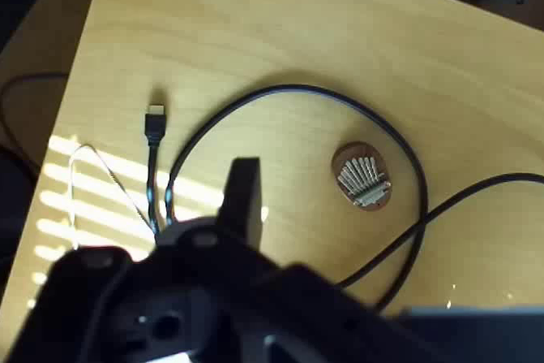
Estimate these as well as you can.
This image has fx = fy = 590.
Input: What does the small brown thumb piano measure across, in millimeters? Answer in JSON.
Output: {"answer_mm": 50}
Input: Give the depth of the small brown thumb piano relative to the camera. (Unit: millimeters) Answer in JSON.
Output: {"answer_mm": 567}
